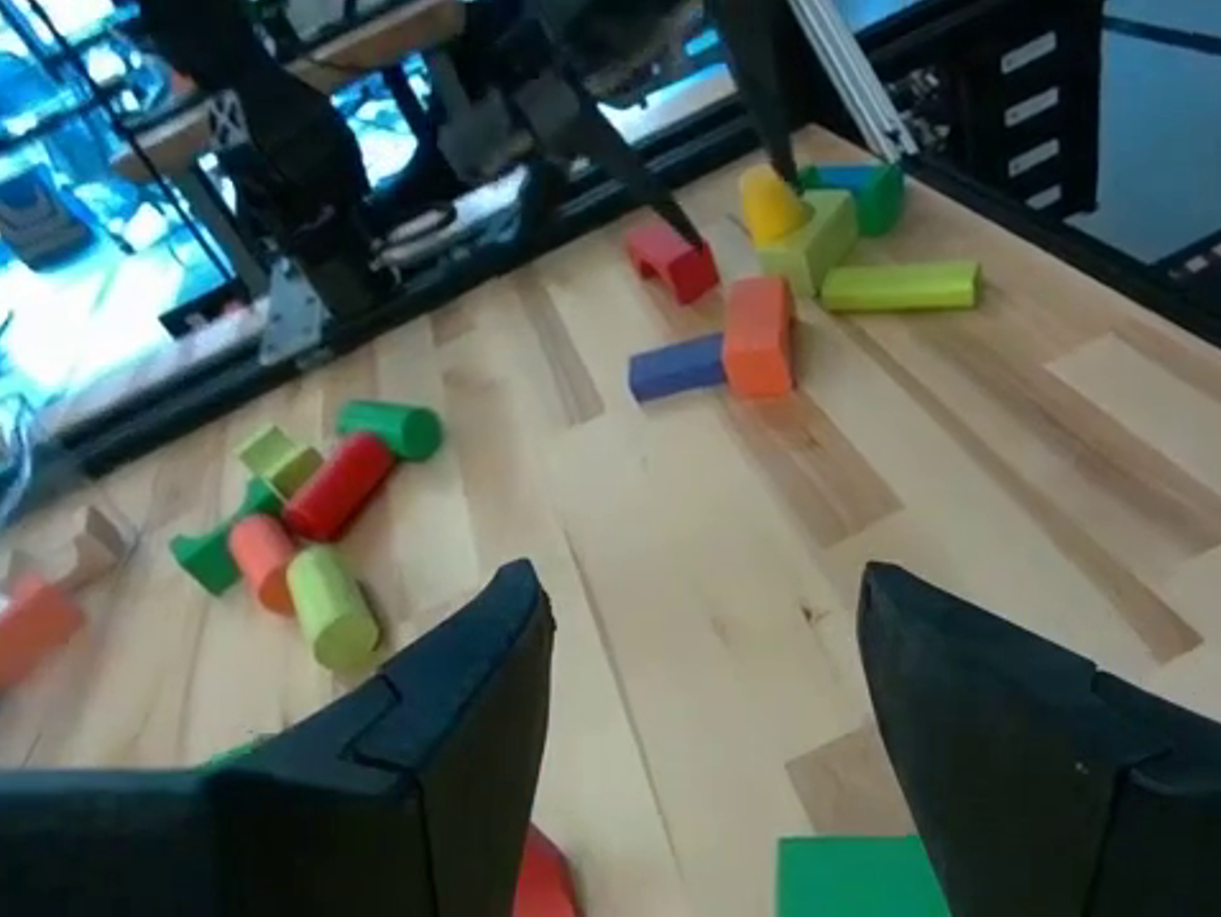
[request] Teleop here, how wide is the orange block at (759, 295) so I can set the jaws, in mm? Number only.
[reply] 32
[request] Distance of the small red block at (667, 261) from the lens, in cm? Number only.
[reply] 47.7
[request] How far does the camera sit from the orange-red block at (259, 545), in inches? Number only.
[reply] 16.5
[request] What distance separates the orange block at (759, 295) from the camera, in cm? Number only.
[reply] 41.7
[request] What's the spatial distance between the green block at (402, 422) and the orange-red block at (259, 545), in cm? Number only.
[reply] 9.8
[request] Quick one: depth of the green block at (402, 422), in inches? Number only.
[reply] 18.0
